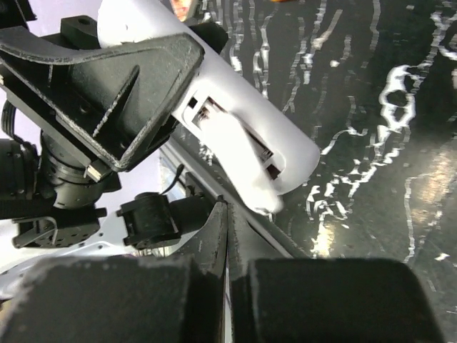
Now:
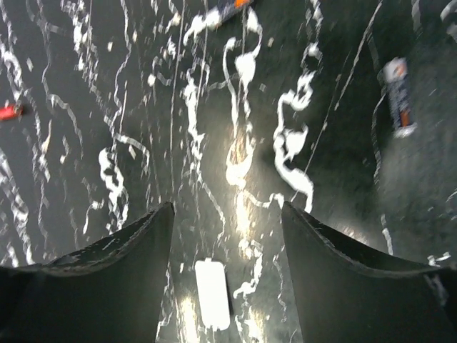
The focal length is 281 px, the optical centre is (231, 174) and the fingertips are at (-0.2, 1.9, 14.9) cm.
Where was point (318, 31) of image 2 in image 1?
out of view
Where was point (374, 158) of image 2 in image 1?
out of view
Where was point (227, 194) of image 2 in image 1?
out of view
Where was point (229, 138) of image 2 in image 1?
out of view
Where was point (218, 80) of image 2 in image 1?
out of view
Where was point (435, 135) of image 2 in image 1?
out of view
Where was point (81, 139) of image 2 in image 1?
[373, 44]
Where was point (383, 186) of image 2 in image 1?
out of view
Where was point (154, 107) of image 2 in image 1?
out of view
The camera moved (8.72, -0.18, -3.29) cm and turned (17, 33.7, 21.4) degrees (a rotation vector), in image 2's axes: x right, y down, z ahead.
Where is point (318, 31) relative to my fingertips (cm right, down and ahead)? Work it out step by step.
Same point in image 1: out of view, so can't triangulate
Estimated depth ≈ 17.3 cm
Right of the camera = (x - centre x) * depth / focal length = (318 - 231) * 17.3 / 281 = 5.4 cm
Down from the camera = (y - centre y) * depth / focal length = (31 - 174) * 17.3 / 281 = -8.8 cm
Offset = (right, down, depth) - fingertips = (5.4, -8.8, 17.3) - (-0.2, 1.9, 14.9) = (5.6, -10.7, 2.4) cm
If I closed now, would that point be between the fingertips? no
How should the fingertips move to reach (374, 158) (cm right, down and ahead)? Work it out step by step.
Same point in image 1: out of view, so can't triangulate
Estimated depth ≈ 17.7 cm
Right of the camera = (x - centre x) * depth / focal length = (374 - 231) * 17.7 / 281 = 9.0 cm
Down from the camera = (y - centre y) * depth / focal length = (158 - 174) * 17.7 / 281 = -1.0 cm
Offset = (right, down, depth) - fingertips = (9.0, -1.0, 17.7) - (-0.2, 1.9, 14.9) = (9.2, -2.9, 2.8) cm
If I closed now, would that point be between the fingertips? no
